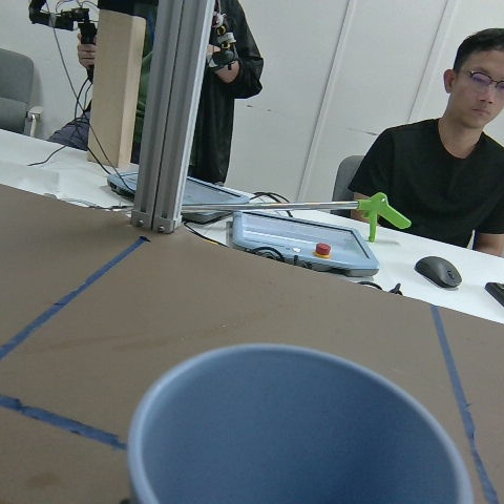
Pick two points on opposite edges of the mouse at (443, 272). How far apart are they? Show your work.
Real size ≈ 9.2 cm
Edge pixels: (421, 258), (459, 283)
Size in the image = √((459 - 421)² + (283 - 258)²) = 45 px
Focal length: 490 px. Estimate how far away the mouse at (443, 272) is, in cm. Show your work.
Depth = focal length × real size / size in the image = 490 × 9.2 / 45 = 100.2 cm
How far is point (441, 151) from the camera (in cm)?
143.9
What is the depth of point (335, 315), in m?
0.575
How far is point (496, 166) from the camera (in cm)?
142.4
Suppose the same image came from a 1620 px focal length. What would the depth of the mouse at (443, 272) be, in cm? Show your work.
Depth = focal length × real size / size in the image = 1620 × 9.2 / 45 = 331.2 cm
